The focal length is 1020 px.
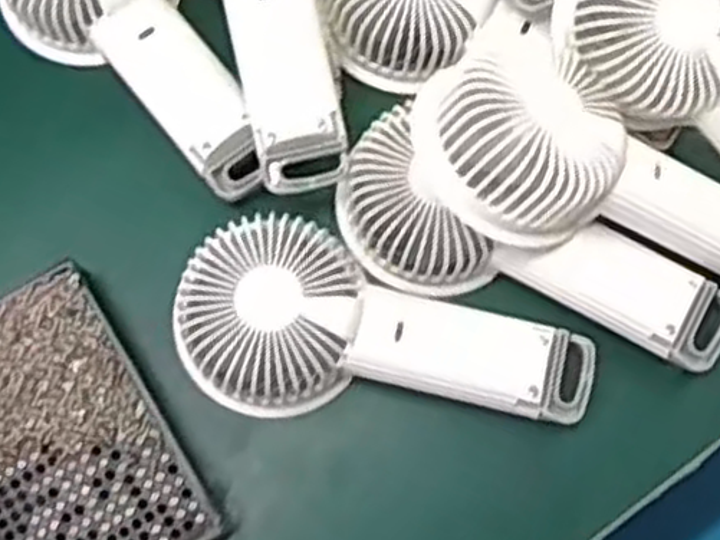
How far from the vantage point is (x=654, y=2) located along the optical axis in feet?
1.407

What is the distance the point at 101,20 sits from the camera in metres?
0.470

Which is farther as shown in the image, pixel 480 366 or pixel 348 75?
pixel 348 75

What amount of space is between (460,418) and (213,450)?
11.2 cm

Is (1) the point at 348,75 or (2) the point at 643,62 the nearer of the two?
(2) the point at 643,62

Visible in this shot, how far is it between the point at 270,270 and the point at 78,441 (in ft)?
0.363

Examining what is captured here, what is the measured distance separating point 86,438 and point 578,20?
0.278m

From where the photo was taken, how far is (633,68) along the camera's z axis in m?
0.431

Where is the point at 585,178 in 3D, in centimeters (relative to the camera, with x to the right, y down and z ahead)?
(9.3, -3.8, 42.1)

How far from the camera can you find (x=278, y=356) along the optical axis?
43.1cm

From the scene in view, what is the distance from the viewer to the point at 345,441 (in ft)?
1.490

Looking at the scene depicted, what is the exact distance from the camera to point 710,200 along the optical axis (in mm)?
441

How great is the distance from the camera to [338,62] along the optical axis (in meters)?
0.485

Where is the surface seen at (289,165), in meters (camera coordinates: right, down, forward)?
(-0.032, -0.047, 0.458)

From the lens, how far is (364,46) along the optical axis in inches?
19.00

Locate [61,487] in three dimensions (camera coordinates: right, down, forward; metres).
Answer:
(-0.126, 0.092, 0.430)

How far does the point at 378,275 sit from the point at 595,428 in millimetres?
120

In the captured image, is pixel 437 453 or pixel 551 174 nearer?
pixel 551 174

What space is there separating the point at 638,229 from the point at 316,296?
141mm

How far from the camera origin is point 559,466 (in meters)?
0.464

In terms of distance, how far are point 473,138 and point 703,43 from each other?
0.107 metres
